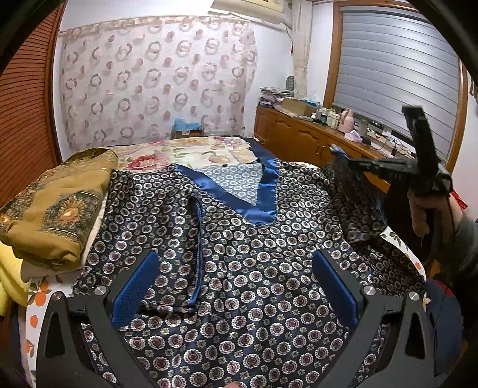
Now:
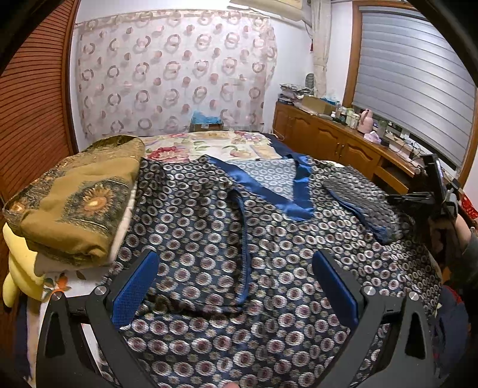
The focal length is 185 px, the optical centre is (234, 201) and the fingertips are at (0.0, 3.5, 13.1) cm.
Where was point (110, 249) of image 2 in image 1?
[82, 255]
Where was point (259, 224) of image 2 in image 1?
[216, 229]
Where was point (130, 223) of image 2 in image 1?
[98, 231]
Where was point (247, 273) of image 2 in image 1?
[199, 276]
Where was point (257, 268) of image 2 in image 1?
[209, 271]
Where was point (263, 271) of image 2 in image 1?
[215, 274]
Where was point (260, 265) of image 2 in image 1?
[213, 269]
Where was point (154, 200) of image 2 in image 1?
[121, 209]
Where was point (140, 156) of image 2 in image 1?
[111, 168]
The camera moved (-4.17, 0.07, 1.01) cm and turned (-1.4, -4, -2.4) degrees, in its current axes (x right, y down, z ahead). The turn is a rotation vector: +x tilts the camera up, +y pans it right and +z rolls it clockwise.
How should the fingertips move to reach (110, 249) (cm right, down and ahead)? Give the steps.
Same point in image 1: (82, 255)
Lens distortion: too large to triangulate
Depth ≈ 17.6 cm
Right of the camera ≈ -14.5 cm
Down from the camera ≈ 5.7 cm
From the fingertips = (right, down, depth) − fingertips = (-14.5, 5.7, 17.6) − (0.0, 3.5, 13.1) = (-14.5, 2.2, 4.5) cm
Between the fingers? no
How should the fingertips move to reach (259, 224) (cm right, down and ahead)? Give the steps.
Same point in image 1: (216, 229)
Lens distortion: small
Without the rotation = (216, 229) rotated by (1.4, 4, 2.4) degrees = (228, 224)
Parallax in x = 228 − 259 = -31 px
Pixels from centre = 228 − 234 = -6 px
Depth = (focal length × move right − pixels from centre × move ahead) / parallax = (185 × (-4.17) − (-6) × 1.01) / (-31) = (-771.45 − (-6.06)) / (-31) = -765.39 / (-31) = 24.7 cm
Right of the camera = (x − centre x) × depth / focal length = (259 − 234) × 24.7 / 185 = 3.3 cm
Down from the camera = (y − centre y) × depth / focal length = (224 − 201) × 24.7 / 185 = 3.1 cm
From the fingertips = (right, down, depth) − fingertips = (3.3, 3.1, 24.7) − (0.0, 3.5, 13.1) = (3.3, -0.4, 11.6) cm
Between the fingers? no
